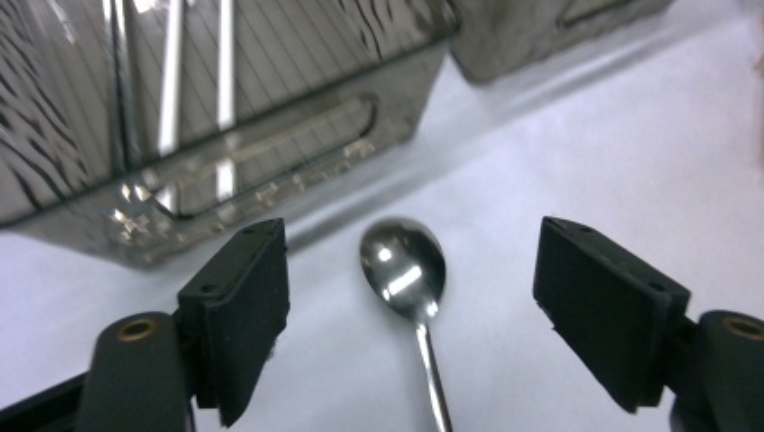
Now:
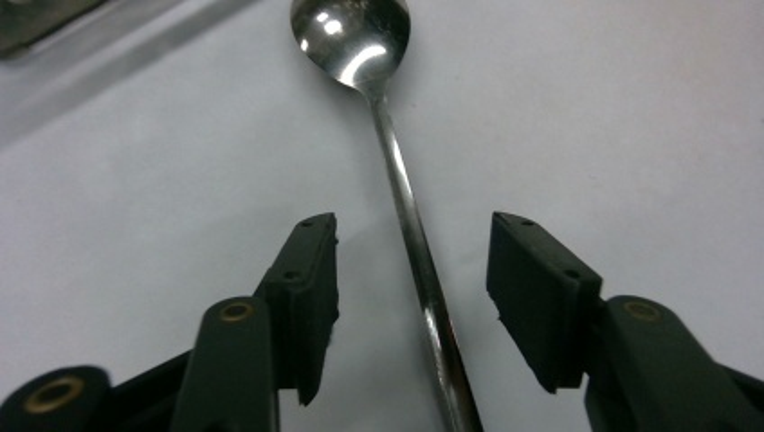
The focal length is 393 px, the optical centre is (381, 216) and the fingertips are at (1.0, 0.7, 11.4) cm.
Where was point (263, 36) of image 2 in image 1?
[336, 261]
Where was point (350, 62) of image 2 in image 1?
[394, 281]
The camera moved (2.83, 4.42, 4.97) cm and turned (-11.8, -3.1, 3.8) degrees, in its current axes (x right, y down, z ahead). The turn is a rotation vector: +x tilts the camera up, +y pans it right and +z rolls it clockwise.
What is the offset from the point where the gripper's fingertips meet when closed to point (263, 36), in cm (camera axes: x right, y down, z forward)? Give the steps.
Match in image 1: (336, 261)
Lens distortion: small
Without the rotation = (336, 261) rotated by (11.8, 3.1, -3.8) degrees = (358, 182)
Shift in y = 182 − 36 = 146 px
Pixels from centre = 182 − 216 = -34 px
Depth = (focal length × move down − pixels from centre × move ahead) / shift = (393 × 4.42 − (-34) × 4.97) / 146 = (1737.06 − (-168.98)) / 146 = 1906.04 / 146 = 13.1 cm
Right of the camera = (x − centre x) × depth / focal length = (263 − 381) × 13.1 / 393 = -3.9 cm
Down from the camera = (y − centre y) × depth / focal length = (36 − 216) × 13.1 / 393 = -6.0 cm
From the fingertips = (right, down, depth) − fingertips = (-3.9, -6.0, 13.1) − (1.0, 0.7, 11.4) = (-4.9, -6.7, 1.7) cm
Between the fingers? no
